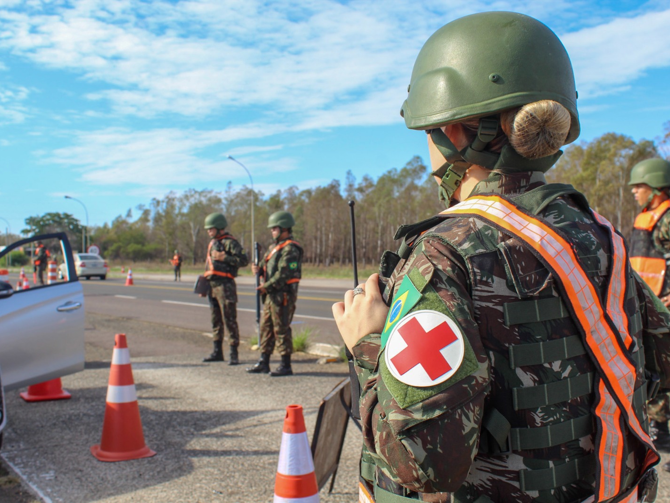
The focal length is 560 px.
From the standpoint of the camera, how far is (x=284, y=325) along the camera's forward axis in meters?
7.13

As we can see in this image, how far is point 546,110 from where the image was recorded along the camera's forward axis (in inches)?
53.5

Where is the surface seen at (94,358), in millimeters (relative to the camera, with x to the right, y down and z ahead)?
(-3512, 1567, 8210)

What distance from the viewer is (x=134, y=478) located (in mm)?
3727

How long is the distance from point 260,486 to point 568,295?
2.95m

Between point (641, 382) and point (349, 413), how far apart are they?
66.0 inches

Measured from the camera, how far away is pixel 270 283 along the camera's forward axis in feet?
23.4

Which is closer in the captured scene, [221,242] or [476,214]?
[476,214]

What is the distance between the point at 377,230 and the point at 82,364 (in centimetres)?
6092

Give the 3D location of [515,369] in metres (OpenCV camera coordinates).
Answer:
(0.39, 0.26, 1.22)

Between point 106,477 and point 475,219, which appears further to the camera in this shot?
point 106,477

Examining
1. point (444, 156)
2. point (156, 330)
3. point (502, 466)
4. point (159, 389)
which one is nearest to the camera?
point (502, 466)

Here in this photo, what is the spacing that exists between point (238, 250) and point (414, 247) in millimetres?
7185

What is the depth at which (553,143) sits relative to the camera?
140 cm

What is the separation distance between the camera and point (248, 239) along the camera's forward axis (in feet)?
242

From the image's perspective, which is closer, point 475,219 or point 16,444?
point 475,219

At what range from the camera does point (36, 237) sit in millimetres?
5127

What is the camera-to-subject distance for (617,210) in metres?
47.0

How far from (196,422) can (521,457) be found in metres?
4.18

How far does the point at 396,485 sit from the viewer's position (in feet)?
4.37

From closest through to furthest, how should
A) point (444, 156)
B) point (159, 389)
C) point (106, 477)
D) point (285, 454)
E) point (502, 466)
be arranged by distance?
point (502, 466) → point (444, 156) → point (285, 454) → point (106, 477) → point (159, 389)

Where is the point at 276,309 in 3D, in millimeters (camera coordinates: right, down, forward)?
(-754, 745, 7177)

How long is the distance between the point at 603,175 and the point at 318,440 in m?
50.8
